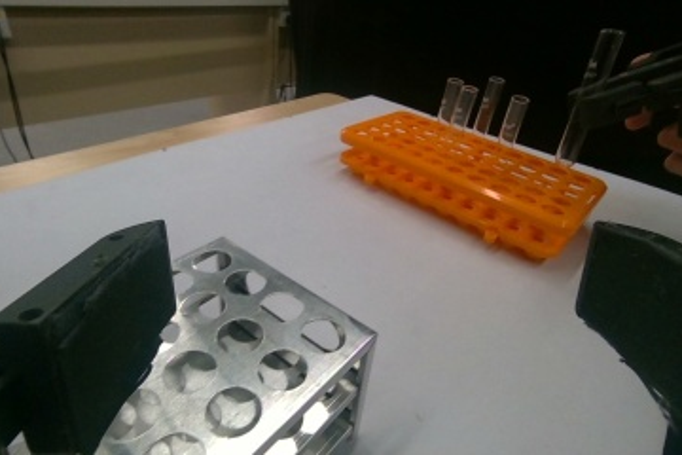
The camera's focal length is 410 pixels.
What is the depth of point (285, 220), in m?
0.373
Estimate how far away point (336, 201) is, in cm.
41.1
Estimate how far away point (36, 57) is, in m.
1.274
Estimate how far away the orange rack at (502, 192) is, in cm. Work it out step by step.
Actual size ≈ 23.9 cm
Edges: (342, 130), (580, 225)
Size in the image = sqrt((580 - 342)^2 + (225 - 130)^2) = 256 px
Depth = focal length * actual size / size in the image = 410 * 23.9 / 256 = 38.3 cm
